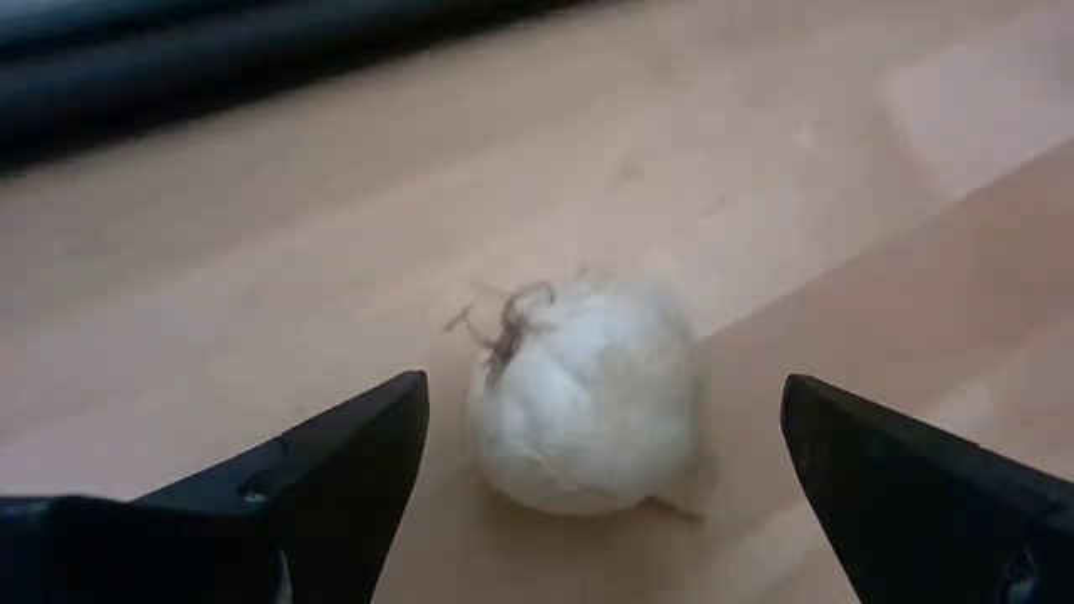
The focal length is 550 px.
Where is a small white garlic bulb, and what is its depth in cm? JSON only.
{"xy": [586, 395], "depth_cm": 9.4}
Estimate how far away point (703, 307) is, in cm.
14.3
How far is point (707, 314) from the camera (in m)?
0.143
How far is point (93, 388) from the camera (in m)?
0.107
